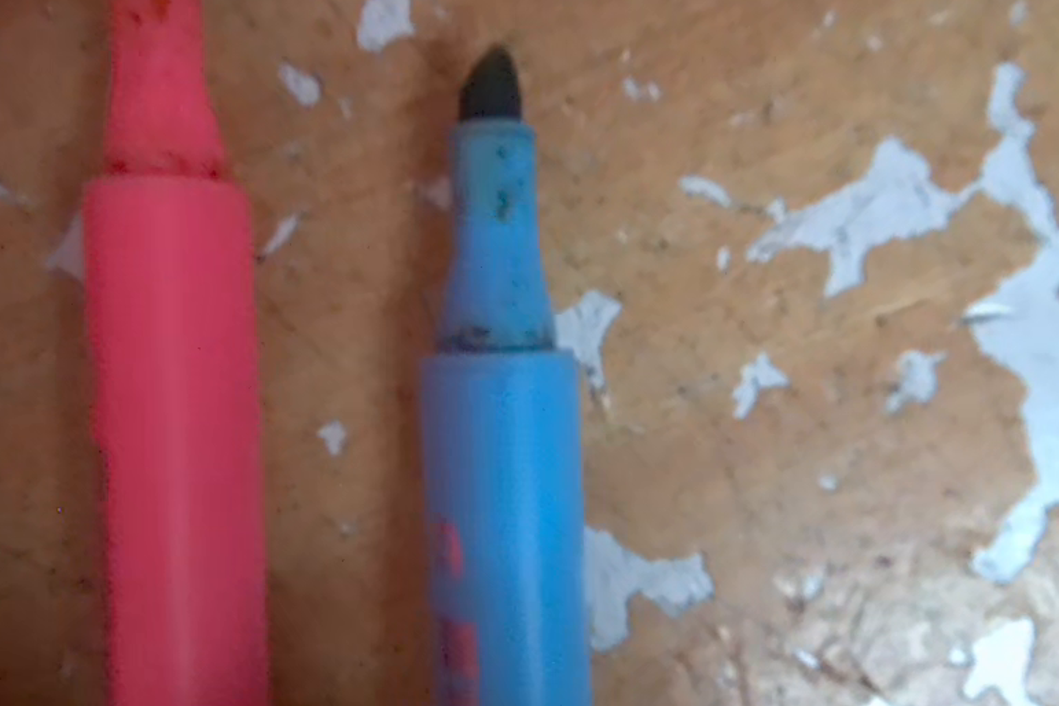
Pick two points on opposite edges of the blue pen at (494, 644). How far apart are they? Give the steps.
Actual size ≈ 1.3 cm
Endpoints: (438, 647), (585, 641)
Size in pixels = √((585 − 438)² + (647 − 641)²) = 147 px
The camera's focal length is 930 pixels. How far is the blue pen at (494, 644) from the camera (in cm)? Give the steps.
Distance = focal length × actual size ÷ size in pixels = 930 × 1.3 ÷ 147 = 8.2 cm
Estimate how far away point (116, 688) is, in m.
0.085
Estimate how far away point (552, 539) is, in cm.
8.3
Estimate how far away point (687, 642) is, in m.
0.097
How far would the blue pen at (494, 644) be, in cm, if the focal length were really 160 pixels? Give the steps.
Distance = focal length × actual size ÷ size in pixels = 160 × 1.3 ÷ 147 = 1.4 cm
